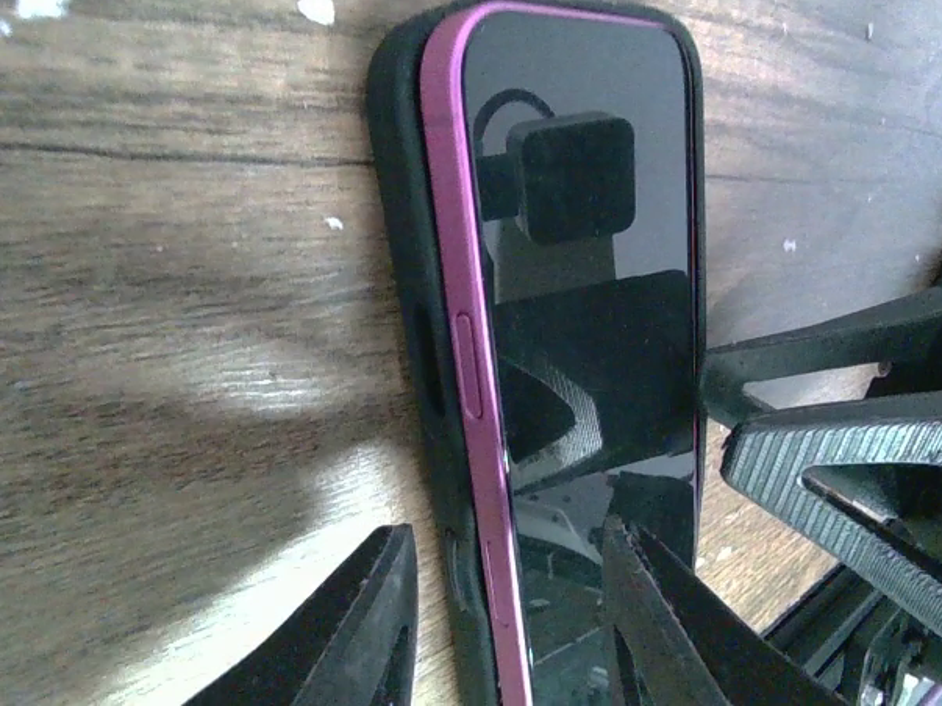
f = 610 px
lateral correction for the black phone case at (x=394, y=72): left
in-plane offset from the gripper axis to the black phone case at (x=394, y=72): 17 mm left and 69 mm up
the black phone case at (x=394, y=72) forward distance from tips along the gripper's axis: 23 mm
